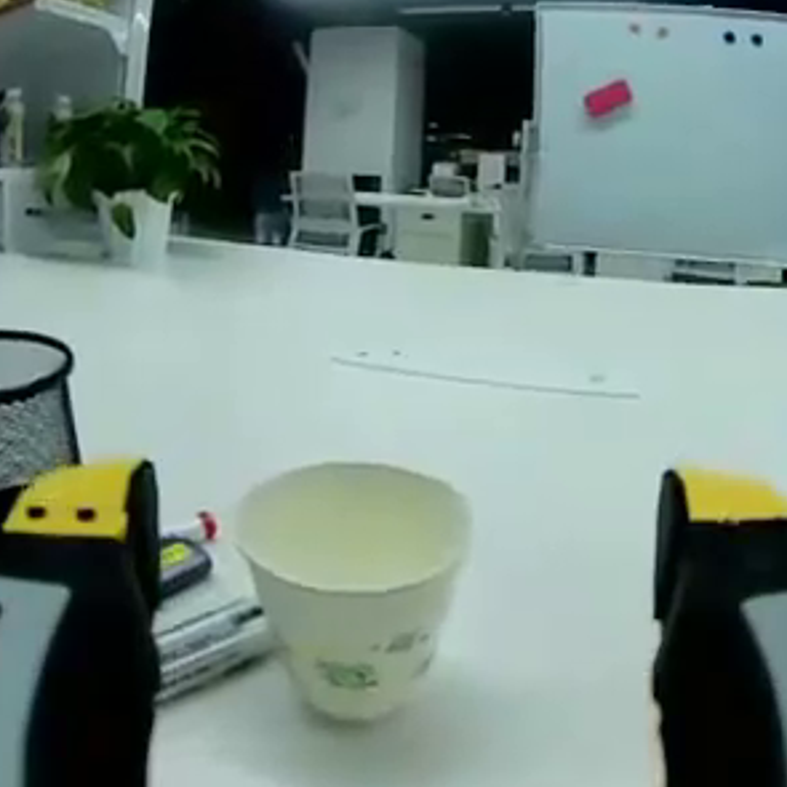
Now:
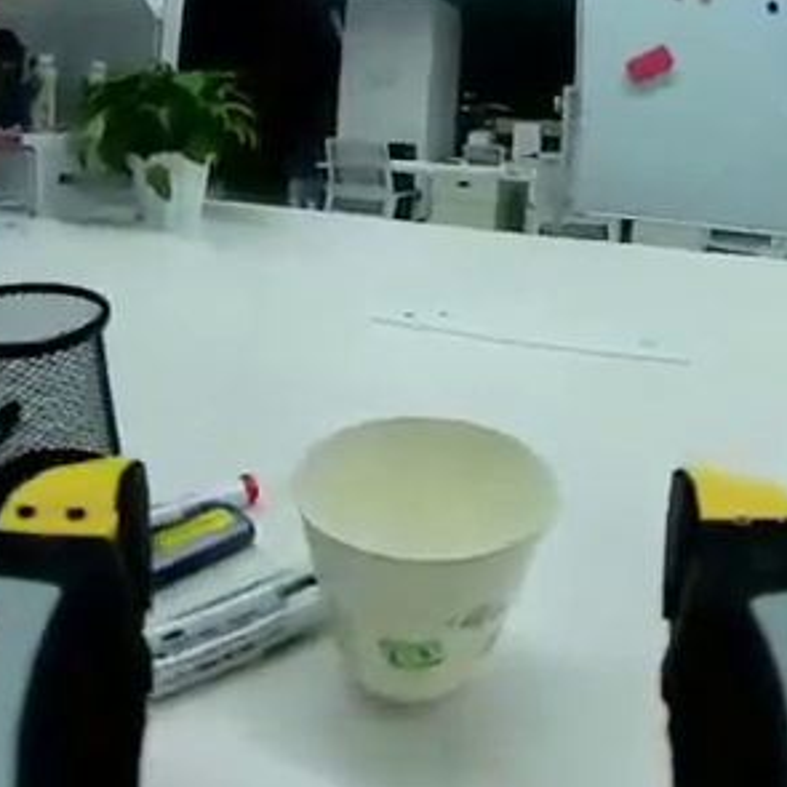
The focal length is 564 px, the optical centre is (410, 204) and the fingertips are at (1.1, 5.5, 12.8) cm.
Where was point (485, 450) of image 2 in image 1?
[408, 493]
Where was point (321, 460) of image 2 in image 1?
[258, 504]
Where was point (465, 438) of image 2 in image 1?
[390, 483]
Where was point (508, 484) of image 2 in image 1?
[427, 524]
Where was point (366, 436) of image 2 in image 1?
[299, 482]
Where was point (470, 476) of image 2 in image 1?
[393, 517]
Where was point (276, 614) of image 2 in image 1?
[229, 640]
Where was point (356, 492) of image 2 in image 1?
[291, 533]
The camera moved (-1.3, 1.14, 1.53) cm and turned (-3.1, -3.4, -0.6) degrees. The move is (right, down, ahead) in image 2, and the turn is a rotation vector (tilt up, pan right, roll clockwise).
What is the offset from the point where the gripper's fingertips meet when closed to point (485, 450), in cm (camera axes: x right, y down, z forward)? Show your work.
Match in image 1: (408, 493)
Lens distortion: too large to triangulate
Estimated depth ≈ 16.4 cm
Right of the camera ≈ 2.3 cm
Down from the camera ≈ 7.7 cm
Offset = (right, down, depth) - fingertips = (2.3, 7.7, 16.4) - (1.1, 5.5, 12.8) = (1.2, 2.2, 3.6) cm
Between the fingers? no
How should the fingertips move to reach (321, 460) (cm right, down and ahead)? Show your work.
Match in image 1: (258, 504)
Lens distortion: too large to triangulate
Estimated depth ≈ 15.2 cm
Right of the camera ≈ -2.6 cm
Down from the camera ≈ 7.5 cm
Offset = (right, down, depth) - fingertips = (-2.6, 7.5, 15.2) - (1.1, 5.5, 12.8) = (-3.7, 2.0, 2.4) cm
Between the fingers? no
